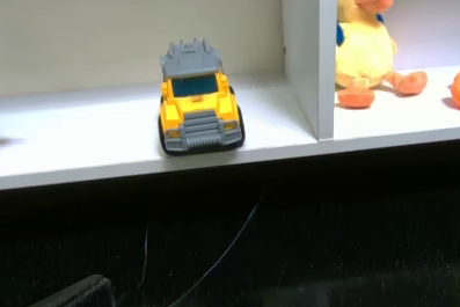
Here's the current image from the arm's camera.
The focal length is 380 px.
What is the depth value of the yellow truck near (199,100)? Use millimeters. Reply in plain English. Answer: 272mm.
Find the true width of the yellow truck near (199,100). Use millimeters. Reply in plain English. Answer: Maybe 55mm.
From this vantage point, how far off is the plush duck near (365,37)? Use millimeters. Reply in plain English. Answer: Close to 345mm.
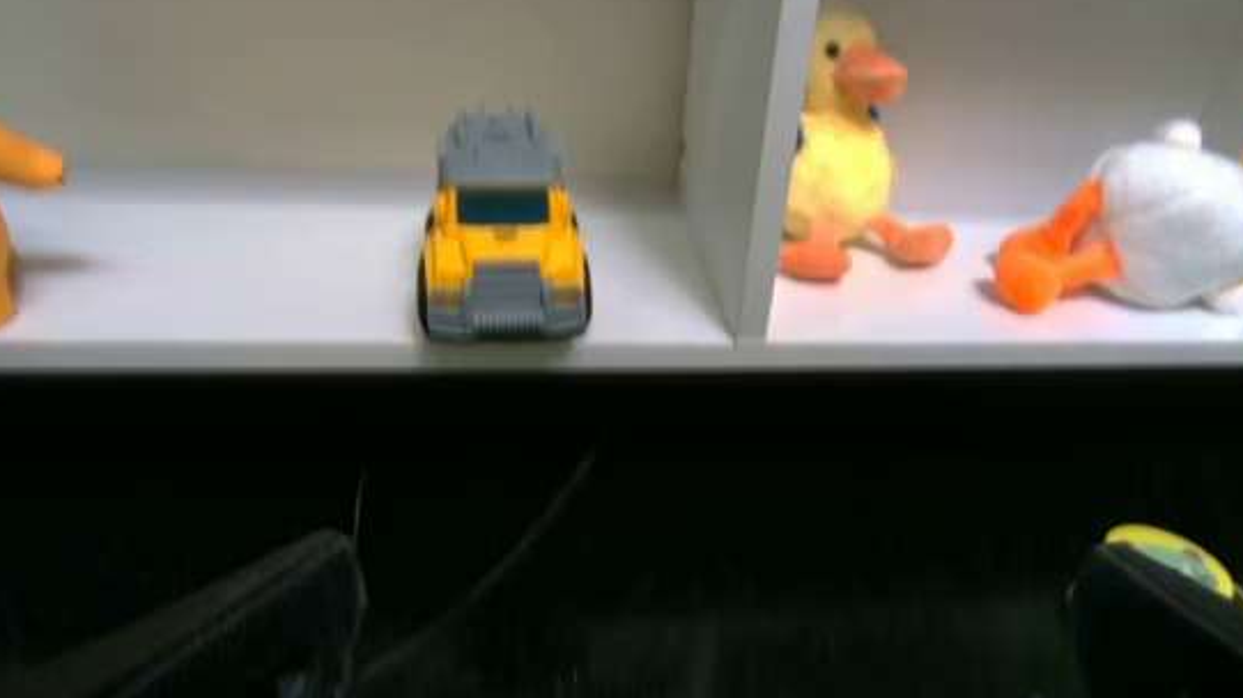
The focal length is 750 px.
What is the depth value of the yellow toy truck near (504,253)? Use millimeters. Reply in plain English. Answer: 261mm.
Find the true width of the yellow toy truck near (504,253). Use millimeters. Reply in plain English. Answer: Maybe 55mm.
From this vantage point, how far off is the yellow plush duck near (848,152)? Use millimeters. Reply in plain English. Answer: Close to 353mm.
